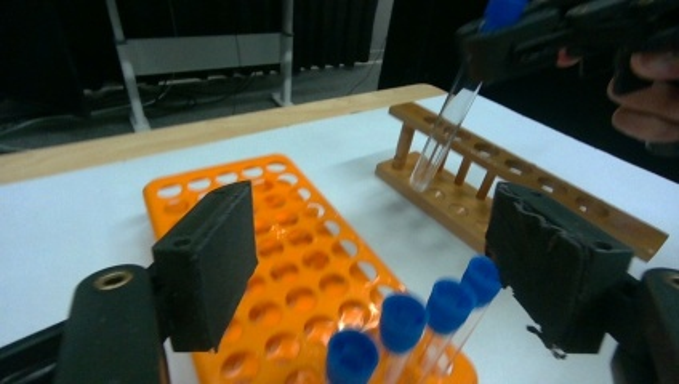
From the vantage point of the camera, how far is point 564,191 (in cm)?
26.7

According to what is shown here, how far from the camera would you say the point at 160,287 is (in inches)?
2.69

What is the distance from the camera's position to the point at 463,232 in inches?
12.95

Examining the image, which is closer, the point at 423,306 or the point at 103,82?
the point at 423,306

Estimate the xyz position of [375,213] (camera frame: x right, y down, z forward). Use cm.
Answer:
(3.6, 2.1, 35.0)

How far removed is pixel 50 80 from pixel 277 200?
162.5cm

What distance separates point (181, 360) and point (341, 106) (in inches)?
18.63

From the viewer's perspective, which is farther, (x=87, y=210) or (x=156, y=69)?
(x=156, y=69)

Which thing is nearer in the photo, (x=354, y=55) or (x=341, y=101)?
(x=341, y=101)

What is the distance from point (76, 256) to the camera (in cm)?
26.6

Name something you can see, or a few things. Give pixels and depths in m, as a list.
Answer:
- wooden rack (522, 168): 0.286 m
- tube (449, 132): 0.200 m
- caps (402, 322): 0.119 m

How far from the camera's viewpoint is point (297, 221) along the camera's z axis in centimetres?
26.1

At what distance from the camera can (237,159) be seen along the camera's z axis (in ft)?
1.312

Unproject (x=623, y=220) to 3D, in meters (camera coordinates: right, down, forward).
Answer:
(0.200, 0.019, 0.242)

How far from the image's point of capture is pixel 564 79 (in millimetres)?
985

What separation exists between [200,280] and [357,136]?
0.422m

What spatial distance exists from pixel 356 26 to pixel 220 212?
110.16 inches

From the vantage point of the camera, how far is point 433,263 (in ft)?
1.003
